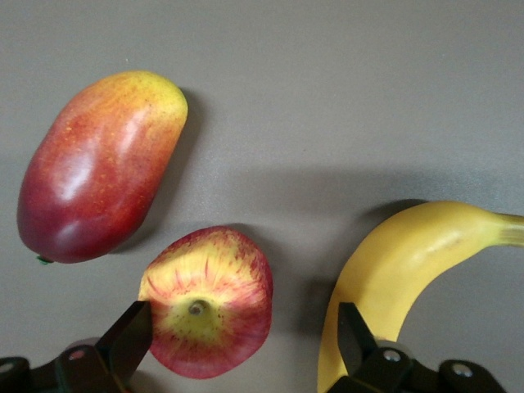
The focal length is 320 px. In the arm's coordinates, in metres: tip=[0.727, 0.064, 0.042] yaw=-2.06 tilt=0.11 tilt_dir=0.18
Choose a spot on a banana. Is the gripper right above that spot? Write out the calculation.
Banana: at (401, 278)
Where the gripper would land: (244, 319)
Error right in the image ≈ 0.081 m
Error up in the image ≈ 0.020 m
Image right, in the arm's axes = (cos(yaw), sin(yaw)) = (cos(-2.06), sin(-2.06)) = (-0.470, -0.883)
Image up, in the arm's axes = (-sin(yaw), cos(yaw)) = (0.883, -0.470)
Move = error right × image right + error up × image up = 0.081 × (-0.470, -0.883) + 0.020 × (0.883, -0.470) = (-0.020, -0.081) m
New position = tip + move = (0.727, 0.064) + (-0.020, -0.081) = (0.707, -0.017) m
Length of the move = √((-0.020)² + (-0.081)²) = 0.083 m
Lined up (within 0.02 m)? 0.083 ≥ 0.02, so no
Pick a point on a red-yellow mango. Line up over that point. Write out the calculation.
Red-yellow mango: at (98, 164)
Where the gripper would land: (244, 319)
Error right in the image ≈ -0.071 m
Error up in the image ≈ 0.081 m
Image right, in the arm's axes = (cos(yaw), sin(yaw)) = (cos(-2.06), sin(-2.06)) = (-0.470, -0.883)
Image up, in the arm's axes = (-sin(yaw), cos(yaw)) = (0.883, -0.470)
Move = error right × image right + error up × image up = -0.071 × (-0.470, -0.883) + 0.081 × (0.883, -0.470) = (0.105, 0.025) m
New position = tip + move = (0.727, 0.064) + (0.105, 0.025) = (0.832, 0.089) m
Length of the move = √(0.105² + 0.025²) = 0.108 m
Lined up before the move (within 0.02 m)? 0.108 ≥ 0.02, so no
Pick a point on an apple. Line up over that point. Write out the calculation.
Apple: at (209, 301)
Where the gripper would land: (244, 319)
Error right in the image ≈ -0.014 m
Error up in the image ≈ 0.015 m
Image right, in the arm's axes = (cos(yaw), sin(yaw)) = (cos(-2.06), sin(-2.06)) = (-0.470, -0.883)
Image up, in the arm's axes = (-sin(yaw), cos(yaw)) = (0.883, -0.470)
Move = error right × image right + error up × image up = -0.014 × (-0.470, -0.883) + 0.015 × (0.883, -0.470) = (0.020, 0.005) m
New position = tip + move = (0.727, 0.064) + (0.020, 0.005) = (0.747, 0.069) m
Length of the move = √(0.020² + 0.005²) = 0.021 m
Lined up before the move (within 0.02 m)? 0.021 ≥ 0.02, so no
